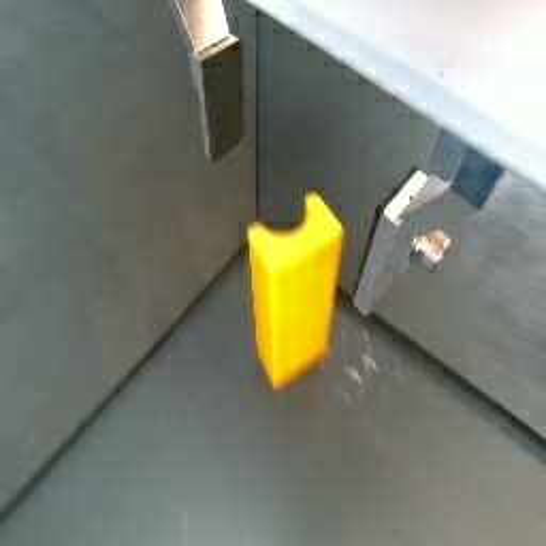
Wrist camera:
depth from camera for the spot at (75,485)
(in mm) 220
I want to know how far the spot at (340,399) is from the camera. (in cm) 24.4
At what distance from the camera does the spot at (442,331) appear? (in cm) 24.2
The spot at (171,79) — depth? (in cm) 27.8
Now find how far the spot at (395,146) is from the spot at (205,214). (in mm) 162
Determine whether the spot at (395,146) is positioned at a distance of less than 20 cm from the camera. Nope
